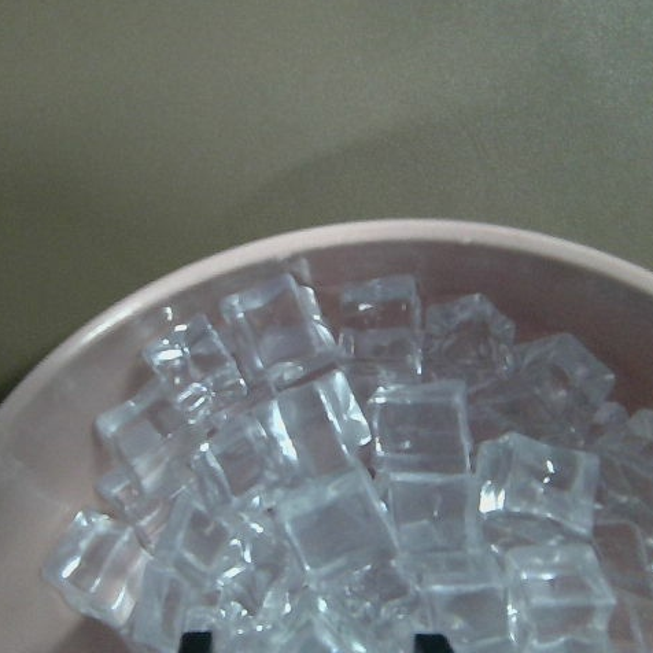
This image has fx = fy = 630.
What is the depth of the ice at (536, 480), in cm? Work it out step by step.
True size ≈ 2.9 cm
Opposite edges: (477, 468), (594, 493)
Apparent size = sqrt((594 - 477)^2 + (493 - 468)^2) = 120 px
Depth = focal length * true size / apparent size = 630 * 2.9 / 120 = 15.2 cm
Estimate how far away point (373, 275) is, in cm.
16.0
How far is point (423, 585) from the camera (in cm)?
16.2
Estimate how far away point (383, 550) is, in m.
0.16
